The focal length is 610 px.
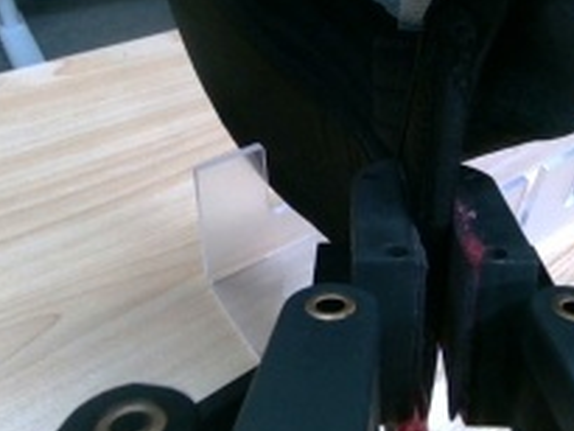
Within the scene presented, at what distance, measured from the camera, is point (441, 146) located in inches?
3.32

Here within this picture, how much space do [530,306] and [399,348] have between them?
1.8 centimetres

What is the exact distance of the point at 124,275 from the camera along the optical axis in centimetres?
26.7

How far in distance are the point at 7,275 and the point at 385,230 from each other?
222mm

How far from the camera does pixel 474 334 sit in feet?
0.26

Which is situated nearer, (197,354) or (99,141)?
(197,354)

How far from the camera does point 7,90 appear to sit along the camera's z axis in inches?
13.74

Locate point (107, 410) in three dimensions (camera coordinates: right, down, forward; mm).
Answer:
(-17, 18, 61)

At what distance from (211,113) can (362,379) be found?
0.30 metres

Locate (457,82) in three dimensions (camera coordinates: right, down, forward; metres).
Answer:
(0.023, -0.018, 0.079)

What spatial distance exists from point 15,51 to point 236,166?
139.3 centimetres

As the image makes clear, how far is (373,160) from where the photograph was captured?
0.12 meters

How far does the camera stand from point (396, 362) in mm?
82

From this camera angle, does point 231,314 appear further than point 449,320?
Yes

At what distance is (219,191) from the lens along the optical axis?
0.747 feet

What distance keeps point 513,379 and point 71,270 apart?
0.734ft

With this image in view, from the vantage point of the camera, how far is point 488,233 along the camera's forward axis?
0.274 ft

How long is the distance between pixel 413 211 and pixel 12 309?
0.688 feet

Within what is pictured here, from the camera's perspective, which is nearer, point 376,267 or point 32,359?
point 376,267

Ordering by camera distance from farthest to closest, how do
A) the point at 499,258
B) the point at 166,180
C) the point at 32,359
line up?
the point at 166,180 → the point at 32,359 → the point at 499,258

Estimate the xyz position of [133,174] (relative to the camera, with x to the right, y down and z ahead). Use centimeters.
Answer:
(-7.4, -2.0, 30.9)

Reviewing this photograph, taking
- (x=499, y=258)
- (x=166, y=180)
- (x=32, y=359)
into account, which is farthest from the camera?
(x=166, y=180)

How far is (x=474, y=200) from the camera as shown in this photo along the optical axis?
0.09 metres
